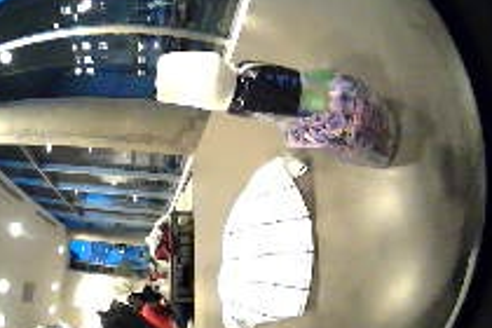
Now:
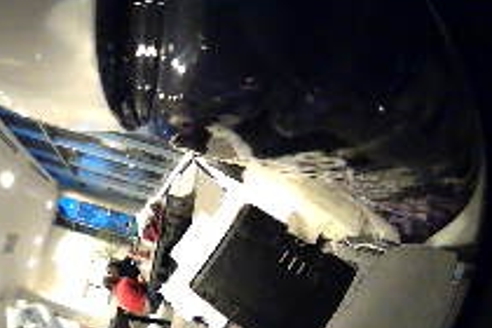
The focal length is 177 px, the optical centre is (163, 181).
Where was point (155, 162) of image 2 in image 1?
[157, 189]
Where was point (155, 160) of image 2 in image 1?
[157, 186]
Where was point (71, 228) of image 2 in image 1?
[86, 270]
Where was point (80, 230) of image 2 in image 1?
[96, 271]
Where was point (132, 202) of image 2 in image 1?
[142, 233]
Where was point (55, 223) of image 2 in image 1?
[69, 268]
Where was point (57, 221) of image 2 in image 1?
[72, 266]
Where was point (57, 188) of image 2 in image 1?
[66, 232]
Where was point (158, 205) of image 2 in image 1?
[165, 224]
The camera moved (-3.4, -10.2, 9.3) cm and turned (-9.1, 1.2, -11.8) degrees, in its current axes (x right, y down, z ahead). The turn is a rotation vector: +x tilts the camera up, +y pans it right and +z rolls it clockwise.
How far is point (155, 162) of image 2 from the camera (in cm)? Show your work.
In image 1: (157, 189)
Lens distortion: small
With the camera's turn undone = (157, 189) rotated by (9.1, -1.2, 11.8) degrees = (155, 159)
Parallax in y = 159 - 162 = -3 px, too small to triangulate
Depth by eye ~ 418.7 cm
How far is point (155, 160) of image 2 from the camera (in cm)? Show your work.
In image 1: (157, 186)
Lens distortion: small
With the camera's turn undone = (157, 186) rotated by (9.1, -1.2, 11.8) degrees = (155, 156)
Parallax in y = 156 - 160 = -4 px, too small to triangulate
Depth by eye ~ 418.8 cm
